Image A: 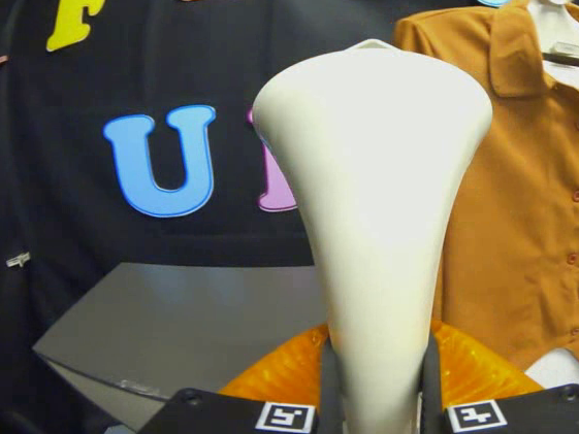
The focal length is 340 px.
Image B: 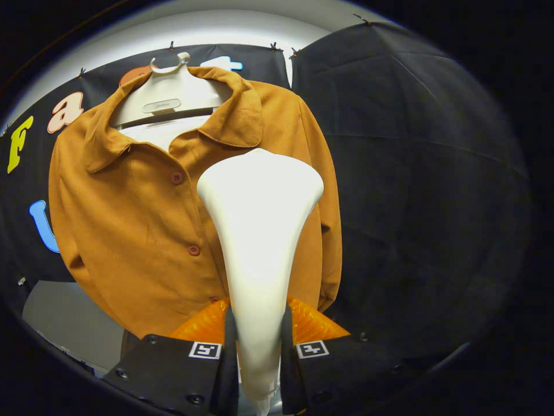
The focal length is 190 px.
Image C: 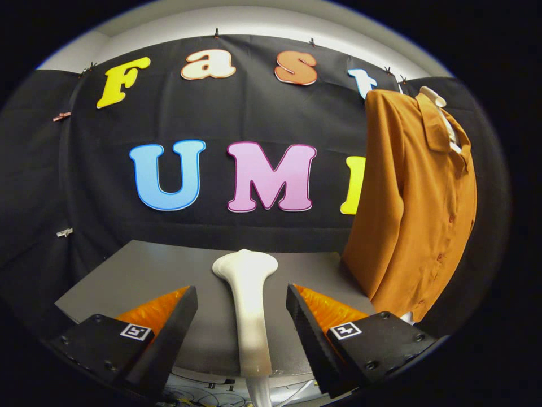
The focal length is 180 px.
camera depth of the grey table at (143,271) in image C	0.277 m
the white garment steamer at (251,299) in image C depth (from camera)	0.215 m
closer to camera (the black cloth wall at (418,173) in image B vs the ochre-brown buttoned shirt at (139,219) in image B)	The ochre-brown buttoned shirt
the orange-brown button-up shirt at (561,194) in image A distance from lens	0.299 m
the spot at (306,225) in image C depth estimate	0.839 m
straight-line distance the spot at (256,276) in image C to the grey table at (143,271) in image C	0.227 m
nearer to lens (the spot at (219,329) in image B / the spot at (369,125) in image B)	The spot at (219,329) in image B
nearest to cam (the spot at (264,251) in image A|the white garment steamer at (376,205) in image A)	The white garment steamer at (376,205) in image A
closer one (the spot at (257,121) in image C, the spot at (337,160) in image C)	The spot at (257,121) in image C
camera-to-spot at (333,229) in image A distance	0.104 m
